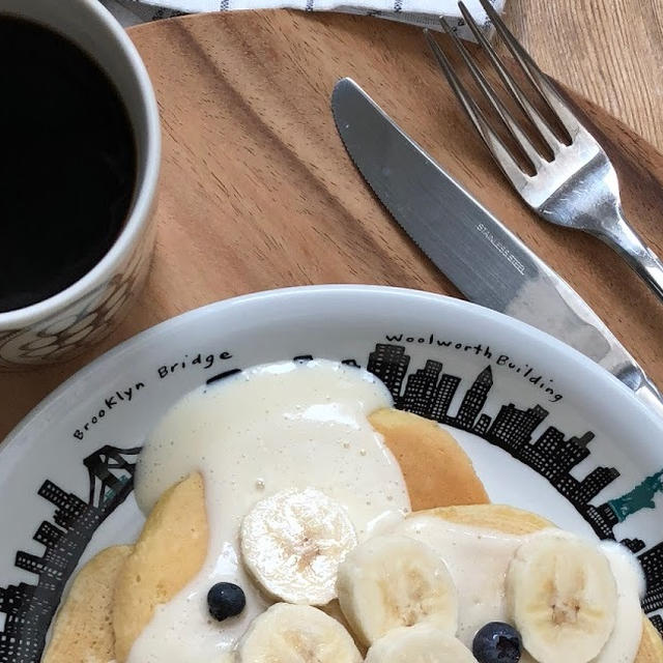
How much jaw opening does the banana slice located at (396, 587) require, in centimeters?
3.2
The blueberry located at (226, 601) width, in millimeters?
10
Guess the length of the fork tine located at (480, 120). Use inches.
2.1
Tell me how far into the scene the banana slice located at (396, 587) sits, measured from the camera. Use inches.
16.1
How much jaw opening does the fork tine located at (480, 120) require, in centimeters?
0.3
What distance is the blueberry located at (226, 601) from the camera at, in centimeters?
40.8
